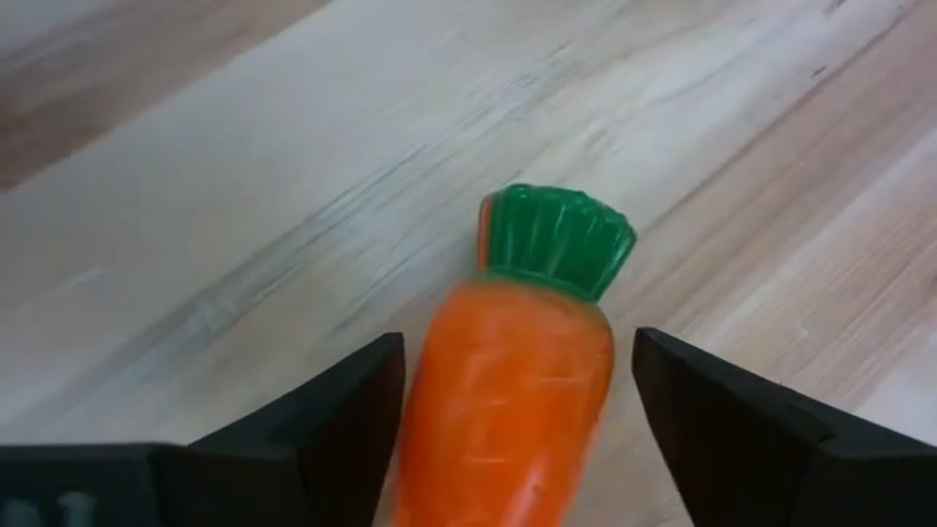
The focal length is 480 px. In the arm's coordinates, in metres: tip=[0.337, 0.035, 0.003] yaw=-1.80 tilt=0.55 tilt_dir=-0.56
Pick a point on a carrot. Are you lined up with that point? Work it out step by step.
Carrot: at (508, 393)
Going straight down, the gripper lands at: (517, 351)
Error right in the picture ≈ -0.009 m
Error up in the picture ≈ -0.007 m
Picture right, in the arm's axes = (cos(yaw), sin(yaw)) = (cos(-1.80), sin(-1.80)) = (-0.227, -0.974)
Picture up, in the arm's axes = (-sin(yaw), cos(yaw)) = (0.974, -0.227)
Move = error right × picture right + error up × picture up = -0.009 × (-0.227, -0.974) + (-0.007) × (0.974, -0.227) = (-0.005, 0.010) m
Target = tip + move = (0.337, 0.035) + (-0.005, 0.010) = (0.332, 0.045) m
Length of the move = √((-0.005)² + 0.010²) = 0.011 m
Lined up (within 0.02 m)? 0.011 < 0.02, so yes
